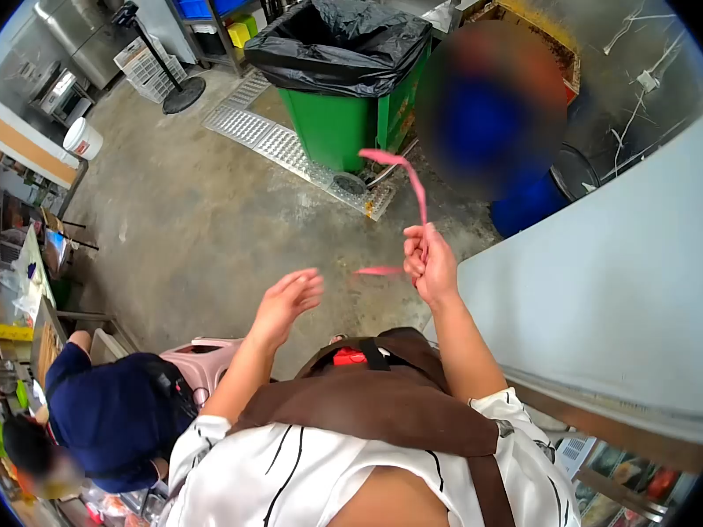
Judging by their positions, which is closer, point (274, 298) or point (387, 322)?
point (274, 298)

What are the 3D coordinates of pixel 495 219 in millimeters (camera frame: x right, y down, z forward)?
(868, -265, 1457)

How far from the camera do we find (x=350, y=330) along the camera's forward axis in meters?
1.35

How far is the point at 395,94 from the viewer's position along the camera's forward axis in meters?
0.94

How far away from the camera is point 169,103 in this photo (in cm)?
161.1

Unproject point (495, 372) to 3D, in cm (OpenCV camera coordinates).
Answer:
(21.6, 16.2, 34.0)

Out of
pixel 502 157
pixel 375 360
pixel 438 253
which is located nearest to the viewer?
pixel 438 253

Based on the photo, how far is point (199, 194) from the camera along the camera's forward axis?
4.731 feet

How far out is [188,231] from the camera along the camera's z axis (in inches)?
55.20

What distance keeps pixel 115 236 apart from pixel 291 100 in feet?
5.23

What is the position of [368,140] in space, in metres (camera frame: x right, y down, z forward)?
(0.073, -0.502, 1.032)

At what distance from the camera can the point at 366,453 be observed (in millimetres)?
174

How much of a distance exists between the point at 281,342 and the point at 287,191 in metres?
1.25

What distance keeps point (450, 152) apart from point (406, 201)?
1.312 ft

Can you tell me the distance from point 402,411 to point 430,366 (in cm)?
35.0

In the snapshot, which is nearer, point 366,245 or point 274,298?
point 274,298

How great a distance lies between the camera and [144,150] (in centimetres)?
155.0

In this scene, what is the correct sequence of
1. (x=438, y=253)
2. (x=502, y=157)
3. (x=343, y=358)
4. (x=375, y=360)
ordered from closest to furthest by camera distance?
(x=438, y=253), (x=375, y=360), (x=343, y=358), (x=502, y=157)

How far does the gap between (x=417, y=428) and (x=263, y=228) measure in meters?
1.38

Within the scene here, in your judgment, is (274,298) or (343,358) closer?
(274,298)

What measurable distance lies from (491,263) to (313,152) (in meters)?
1.08

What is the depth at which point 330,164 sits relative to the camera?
57.03 inches

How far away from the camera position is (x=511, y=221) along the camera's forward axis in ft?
4.57
